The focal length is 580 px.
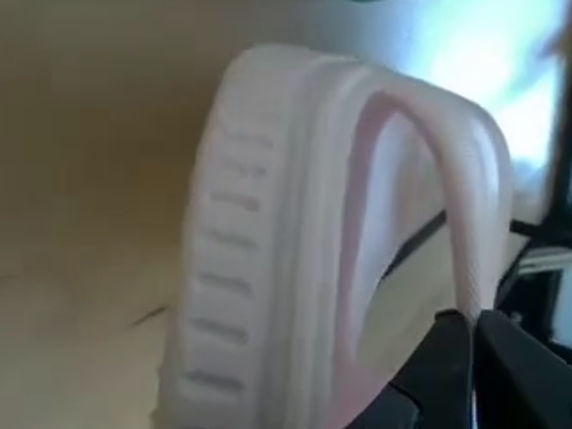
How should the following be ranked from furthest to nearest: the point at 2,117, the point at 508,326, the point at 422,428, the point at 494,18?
1. the point at 494,18
2. the point at 2,117
3. the point at 508,326
4. the point at 422,428

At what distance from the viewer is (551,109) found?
549 mm

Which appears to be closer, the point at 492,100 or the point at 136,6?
the point at 136,6

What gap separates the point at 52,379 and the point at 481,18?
11.87 inches

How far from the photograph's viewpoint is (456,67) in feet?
1.100

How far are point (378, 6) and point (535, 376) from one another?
0.695 ft

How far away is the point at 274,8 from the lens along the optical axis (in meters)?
0.201

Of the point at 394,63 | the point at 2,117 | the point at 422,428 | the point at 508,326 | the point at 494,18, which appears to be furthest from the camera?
the point at 494,18

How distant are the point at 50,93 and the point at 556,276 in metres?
0.628

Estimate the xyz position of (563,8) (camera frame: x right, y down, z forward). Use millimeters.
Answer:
(249, -188, 490)

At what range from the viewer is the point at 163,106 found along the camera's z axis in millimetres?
177

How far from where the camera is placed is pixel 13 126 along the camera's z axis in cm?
14.6

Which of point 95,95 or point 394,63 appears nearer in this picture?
point 95,95

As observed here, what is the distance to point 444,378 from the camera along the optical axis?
7.2cm

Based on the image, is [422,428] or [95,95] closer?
[422,428]

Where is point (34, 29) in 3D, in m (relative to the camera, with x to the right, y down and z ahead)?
(-0.055, -0.041, 0.144)

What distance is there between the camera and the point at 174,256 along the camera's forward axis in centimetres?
19.7

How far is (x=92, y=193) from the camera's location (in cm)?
16.7

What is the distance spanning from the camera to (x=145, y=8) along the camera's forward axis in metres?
0.164

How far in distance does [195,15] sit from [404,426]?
147mm

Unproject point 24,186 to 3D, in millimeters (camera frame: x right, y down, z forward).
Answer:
(-61, -6, 152)

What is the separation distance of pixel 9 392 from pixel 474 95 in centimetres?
30.9

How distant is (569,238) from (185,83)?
0.530m
